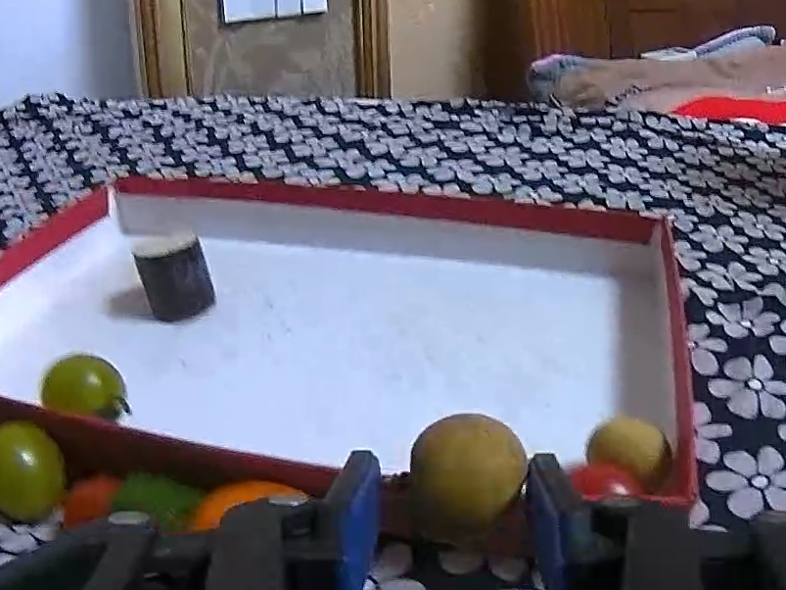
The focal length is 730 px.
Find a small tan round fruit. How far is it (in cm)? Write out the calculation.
Pixel: (470, 459)
Endpoints: (468, 414), (468, 541)
Apparent size = 541 - 414 = 127 px
Actual size ≈ 2.6 cm
Distance = focal length * actual size / apparent size = 730 * 2.6 / 127 = 14.9 cm
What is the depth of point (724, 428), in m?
0.27
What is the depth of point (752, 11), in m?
1.56
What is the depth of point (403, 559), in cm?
21.8
